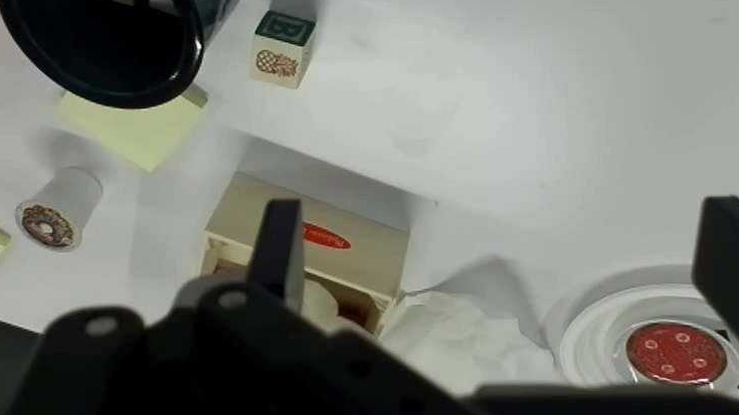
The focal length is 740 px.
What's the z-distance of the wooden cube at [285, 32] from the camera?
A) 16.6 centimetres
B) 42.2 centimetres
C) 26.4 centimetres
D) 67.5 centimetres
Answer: B
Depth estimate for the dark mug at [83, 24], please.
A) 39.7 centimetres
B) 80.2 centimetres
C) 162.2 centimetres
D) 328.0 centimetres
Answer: A
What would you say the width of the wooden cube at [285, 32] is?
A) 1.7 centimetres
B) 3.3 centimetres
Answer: B
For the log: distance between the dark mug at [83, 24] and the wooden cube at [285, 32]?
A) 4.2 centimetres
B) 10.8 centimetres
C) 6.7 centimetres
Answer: B
